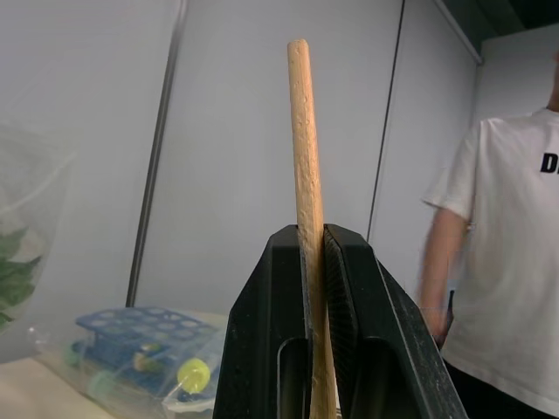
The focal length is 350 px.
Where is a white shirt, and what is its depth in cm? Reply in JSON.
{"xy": [501, 187], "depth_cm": 82.8}
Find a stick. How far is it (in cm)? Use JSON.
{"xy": [306, 148], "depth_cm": 9.8}
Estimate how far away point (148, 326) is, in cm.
50.5
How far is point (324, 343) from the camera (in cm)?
8.6
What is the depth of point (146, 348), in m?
0.44
